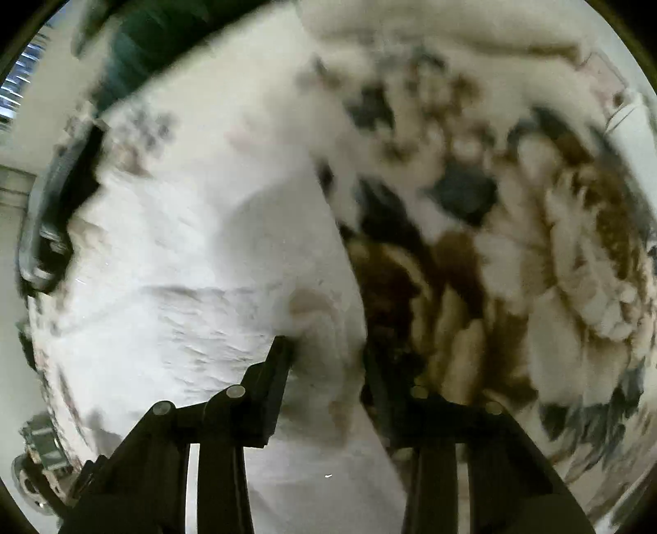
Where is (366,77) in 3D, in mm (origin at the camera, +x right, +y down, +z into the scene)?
(32, -156, 150)

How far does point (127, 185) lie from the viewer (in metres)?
0.205

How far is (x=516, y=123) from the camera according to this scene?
0.389 ft

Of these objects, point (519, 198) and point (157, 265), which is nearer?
point (519, 198)

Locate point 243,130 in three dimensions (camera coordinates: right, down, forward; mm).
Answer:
(-68, -121, 173)

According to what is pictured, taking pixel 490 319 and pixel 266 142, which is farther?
pixel 266 142

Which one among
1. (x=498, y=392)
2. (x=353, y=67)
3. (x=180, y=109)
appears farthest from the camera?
(x=180, y=109)

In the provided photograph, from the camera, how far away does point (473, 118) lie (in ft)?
0.425

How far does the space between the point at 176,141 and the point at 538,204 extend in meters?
0.311

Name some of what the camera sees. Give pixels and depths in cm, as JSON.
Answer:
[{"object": "white garment", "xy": [197, 255], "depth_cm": 16.8}, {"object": "patterned cover", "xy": [513, 255], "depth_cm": 12.4}]

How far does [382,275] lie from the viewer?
0.143 meters

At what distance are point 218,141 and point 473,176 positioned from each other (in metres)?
0.198

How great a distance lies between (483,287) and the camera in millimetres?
129

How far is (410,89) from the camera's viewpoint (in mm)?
142

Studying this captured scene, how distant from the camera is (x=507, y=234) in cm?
12.5

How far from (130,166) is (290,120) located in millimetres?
216

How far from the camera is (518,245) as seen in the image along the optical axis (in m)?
0.123

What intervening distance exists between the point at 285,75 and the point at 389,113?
0.102 m
